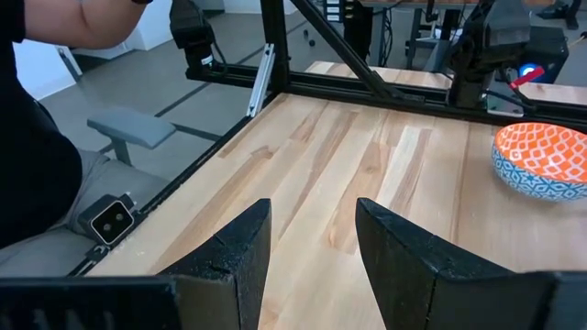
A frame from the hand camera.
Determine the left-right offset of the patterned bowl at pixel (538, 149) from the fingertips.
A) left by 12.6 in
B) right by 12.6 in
B

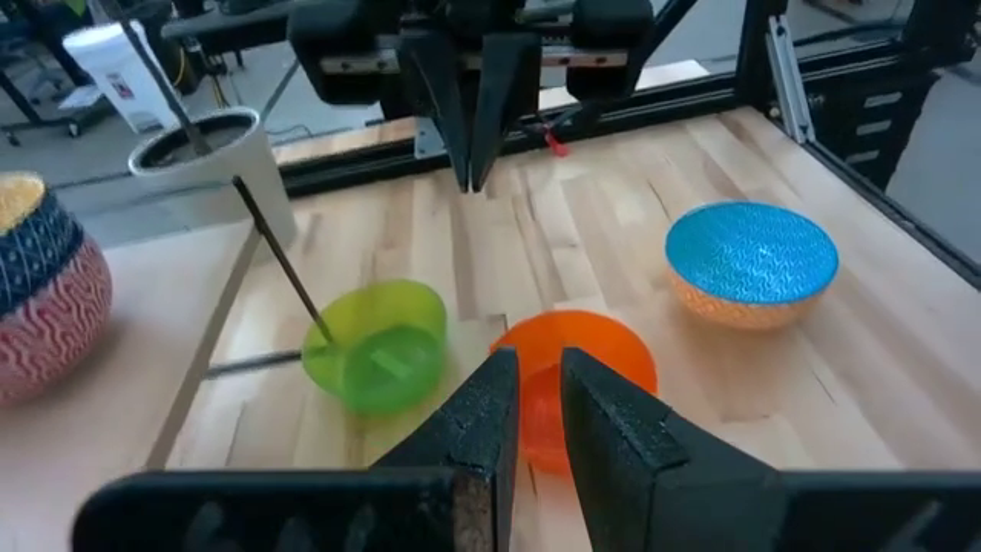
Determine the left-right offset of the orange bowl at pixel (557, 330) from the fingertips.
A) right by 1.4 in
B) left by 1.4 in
A

